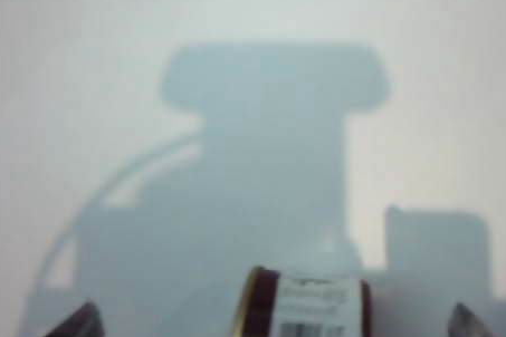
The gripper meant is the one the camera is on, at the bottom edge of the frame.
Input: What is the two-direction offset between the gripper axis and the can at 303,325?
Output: Aligning the claw with the can at 303,325 in the gripper's frame takes 0.4 centimetres right and 3.4 centimetres down.
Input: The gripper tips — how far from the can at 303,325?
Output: From the end effector fingertips to the can at 303,325 it is 4.3 centimetres.
